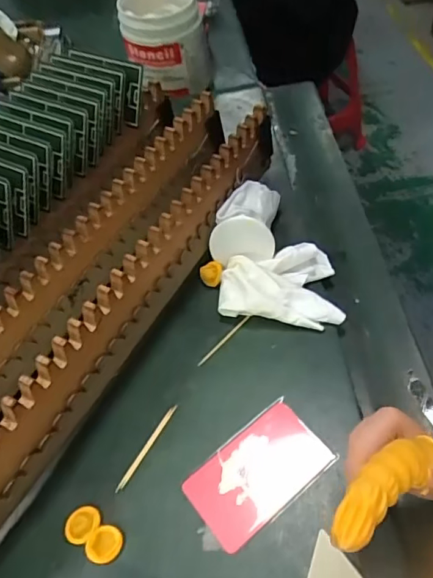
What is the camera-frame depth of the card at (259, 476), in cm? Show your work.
Opposite edges: (204, 523), (308, 426)
Actual size across the line of sight ≈ 9.2 cm
Size in pixels = √((308 - 204)² + (523 - 426)²) = 142 px
Focal length ≈ 490 px
Distance from the camera = focal length · actual size / size in pixels = 490 · 9.2 / 142 = 31.7 cm
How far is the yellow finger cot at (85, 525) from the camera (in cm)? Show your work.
Opposite edges: (96, 507), (67, 541)
Actual size across the line of sight ≈ 2.8 cm
Size in pixels = √((96 - 67)² + (541 - 507)²) = 45 px
Distance from the camera = focal length · actual size / size in pixels = 490 · 2.8 / 45 = 30.5 cm
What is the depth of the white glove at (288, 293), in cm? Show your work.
Opposite edges: (218, 295), (345, 315)
Actual size across the line of sight ≈ 10.3 cm
Size in pixels = √((345 - 218)² + (315 - 295)²) = 129 px
Distance from the camera = focal length · actual size / size in pixels = 490 · 10.3 / 129 = 39.1 cm
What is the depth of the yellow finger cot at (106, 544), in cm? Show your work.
Opposite edges: (104, 524), (104, 564)
Actual size across the line of sight ≈ 2.4 cm
Size in pixels = 564 - 524 = 40 px
Distance from the camera = focal length · actual size / size in pixels = 490 · 2.4 / 40 = 29.4 cm
